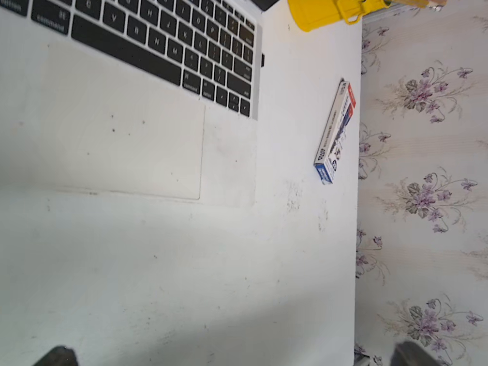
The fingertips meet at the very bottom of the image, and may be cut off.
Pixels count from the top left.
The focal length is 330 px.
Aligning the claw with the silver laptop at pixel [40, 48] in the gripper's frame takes 119 millimetres left and 63 millimetres up.
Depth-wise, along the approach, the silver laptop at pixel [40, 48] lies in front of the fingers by 146 millimetres.
